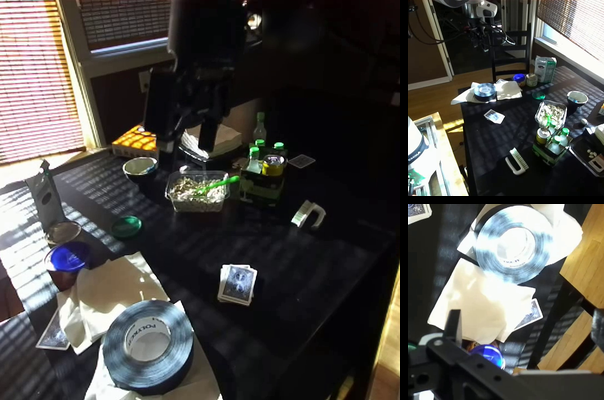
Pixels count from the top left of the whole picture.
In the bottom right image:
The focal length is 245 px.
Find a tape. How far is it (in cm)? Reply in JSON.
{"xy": [487, 245], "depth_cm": 46.1}
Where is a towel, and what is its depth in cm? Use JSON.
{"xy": [481, 303], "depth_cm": 56.0}
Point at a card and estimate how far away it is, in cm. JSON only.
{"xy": [532, 313], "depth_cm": 61.5}
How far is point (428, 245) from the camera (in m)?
0.486
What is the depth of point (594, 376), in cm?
9.5
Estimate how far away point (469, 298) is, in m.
0.549
